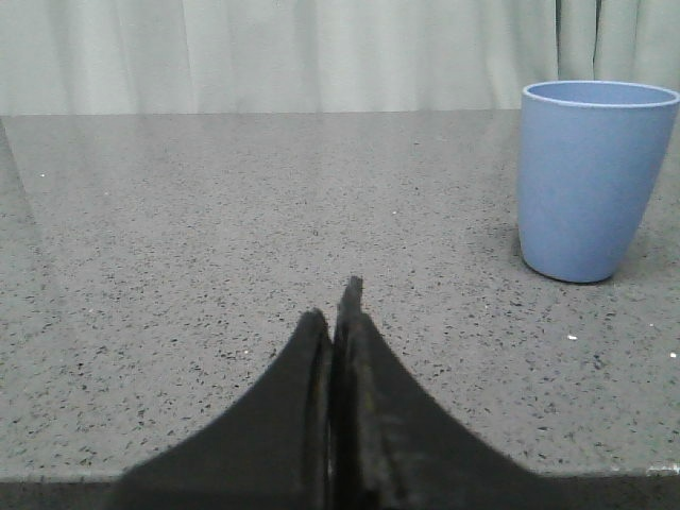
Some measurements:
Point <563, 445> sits 19.7 cm from the camera.
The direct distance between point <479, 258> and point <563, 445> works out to 15.4 cm.
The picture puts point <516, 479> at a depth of 6.0 cm.
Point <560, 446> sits 19.7 cm from the camera.
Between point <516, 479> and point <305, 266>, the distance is 27.6 cm.
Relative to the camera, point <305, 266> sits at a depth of 33.3 cm.
